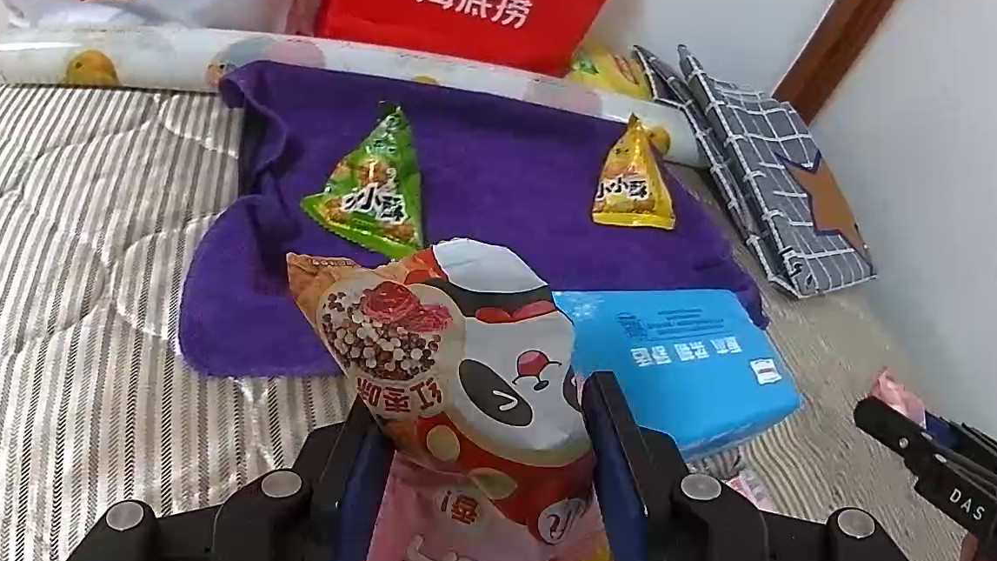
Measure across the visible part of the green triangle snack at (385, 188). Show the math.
Actual span ~ 5.6 cm
Edges: (347, 155), (423, 222)
Apparent span = sqrt((423 - 347)**2 + (222 - 155)**2) = 101 px
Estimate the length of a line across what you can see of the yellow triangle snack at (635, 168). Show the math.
Actual span ~ 8.5 cm
Edges: (633, 227), (638, 119)
Apparent span = sqrt((638 - 633)**2 + (227 - 119)**2) = 108 px
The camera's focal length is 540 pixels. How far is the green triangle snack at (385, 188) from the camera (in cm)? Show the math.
Depth = focal length * actual span / apparent span = 540 * 5.6 / 101 = 29.9 cm
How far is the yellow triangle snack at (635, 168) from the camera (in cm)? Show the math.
Depth = focal length * actual span / apparent span = 540 * 8.5 / 108 = 42.5 cm
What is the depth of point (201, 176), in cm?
28.0
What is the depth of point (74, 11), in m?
0.257
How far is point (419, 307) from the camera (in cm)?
9.9
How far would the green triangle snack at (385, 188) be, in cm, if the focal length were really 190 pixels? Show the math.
Depth = focal length * actual span / apparent span = 190 * 5.6 / 101 = 10.5 cm
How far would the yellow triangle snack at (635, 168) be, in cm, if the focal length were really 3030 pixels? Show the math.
Depth = focal length * actual span / apparent span = 3030 * 8.5 / 108 = 238.5 cm
